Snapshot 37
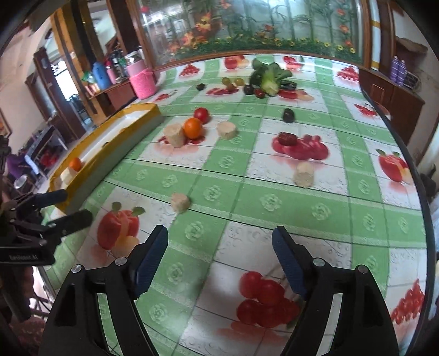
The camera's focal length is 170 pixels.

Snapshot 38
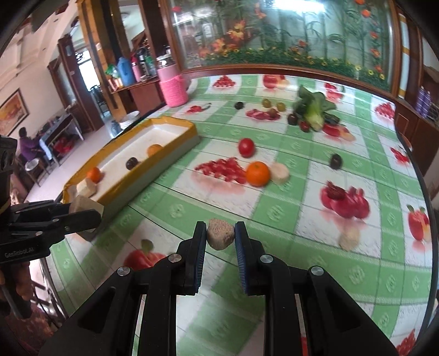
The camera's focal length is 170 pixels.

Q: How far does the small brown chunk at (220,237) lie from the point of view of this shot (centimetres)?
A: approx. 11 centimeters
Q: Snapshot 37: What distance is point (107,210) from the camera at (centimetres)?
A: approx. 21 centimeters
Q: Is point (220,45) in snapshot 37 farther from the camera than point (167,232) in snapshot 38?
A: yes
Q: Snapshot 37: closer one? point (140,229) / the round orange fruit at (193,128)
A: point (140,229)
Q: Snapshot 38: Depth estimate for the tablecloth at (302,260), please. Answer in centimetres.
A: approx. 15 centimeters
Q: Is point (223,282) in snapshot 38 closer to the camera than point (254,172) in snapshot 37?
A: yes
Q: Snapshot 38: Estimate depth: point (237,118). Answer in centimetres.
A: approx. 38 centimeters
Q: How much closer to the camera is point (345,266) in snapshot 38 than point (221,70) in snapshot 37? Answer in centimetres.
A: 36 centimeters
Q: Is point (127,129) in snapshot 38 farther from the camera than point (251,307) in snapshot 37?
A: yes
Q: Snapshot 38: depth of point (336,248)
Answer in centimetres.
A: approx. 15 centimeters
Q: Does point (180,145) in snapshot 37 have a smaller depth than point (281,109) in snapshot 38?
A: yes
